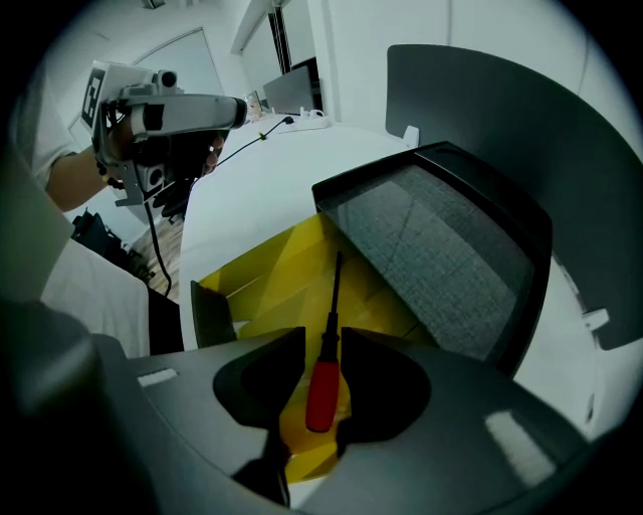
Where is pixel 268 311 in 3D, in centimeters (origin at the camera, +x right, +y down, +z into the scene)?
(-5.9, 6.1, 15.3)

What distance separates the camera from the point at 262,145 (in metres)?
0.459

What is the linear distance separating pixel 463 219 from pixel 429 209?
36mm

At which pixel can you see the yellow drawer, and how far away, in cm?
(262, 271), 17.0 cm

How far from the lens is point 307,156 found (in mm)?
339

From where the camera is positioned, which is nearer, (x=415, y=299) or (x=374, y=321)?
(x=415, y=299)

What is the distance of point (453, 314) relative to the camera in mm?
77

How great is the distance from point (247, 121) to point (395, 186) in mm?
1562

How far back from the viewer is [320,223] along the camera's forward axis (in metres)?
0.164

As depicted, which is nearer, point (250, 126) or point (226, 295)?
point (226, 295)

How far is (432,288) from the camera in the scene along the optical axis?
0.088 metres

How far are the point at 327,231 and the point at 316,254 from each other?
30 millimetres

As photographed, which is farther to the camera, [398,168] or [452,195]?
[398,168]

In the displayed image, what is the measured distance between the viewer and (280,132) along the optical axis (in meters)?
0.519

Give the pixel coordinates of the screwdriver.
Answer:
[325, 387]

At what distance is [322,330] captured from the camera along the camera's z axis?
137 millimetres

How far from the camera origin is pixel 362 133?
0.397 m

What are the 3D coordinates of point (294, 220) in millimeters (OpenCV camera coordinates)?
(-43, -51, 223)
